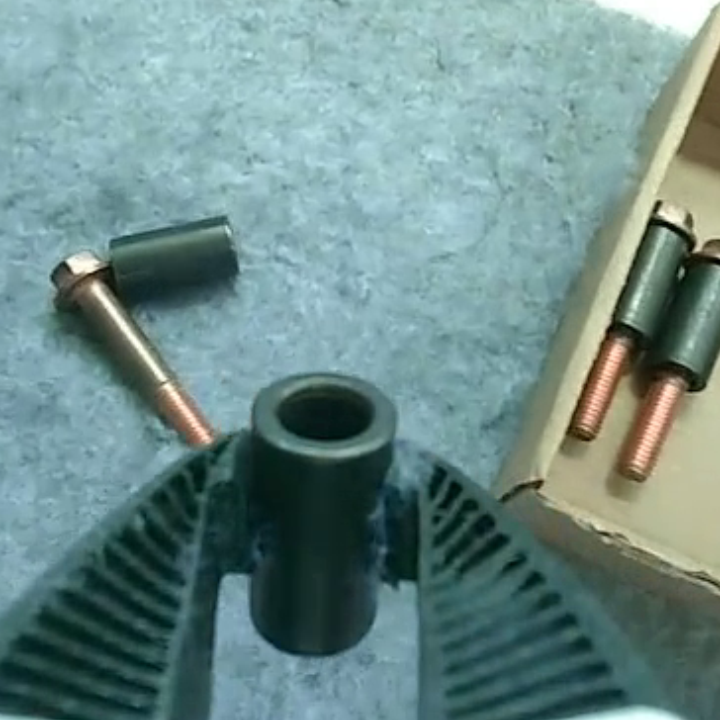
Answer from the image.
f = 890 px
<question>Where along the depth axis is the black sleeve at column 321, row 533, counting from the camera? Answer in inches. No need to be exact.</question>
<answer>4</answer>
